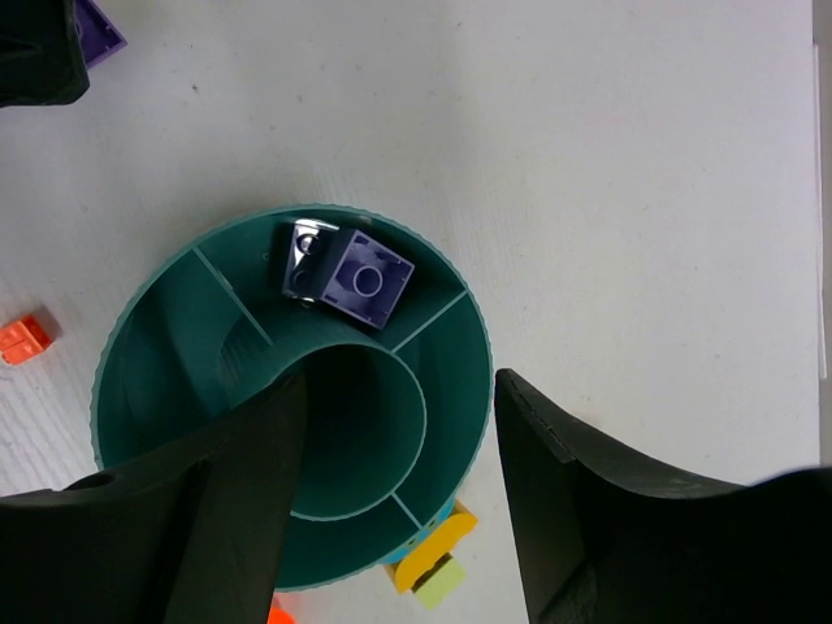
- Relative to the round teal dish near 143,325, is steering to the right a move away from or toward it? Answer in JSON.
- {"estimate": "away from"}
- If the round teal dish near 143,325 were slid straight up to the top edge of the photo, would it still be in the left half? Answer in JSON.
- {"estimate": "yes"}
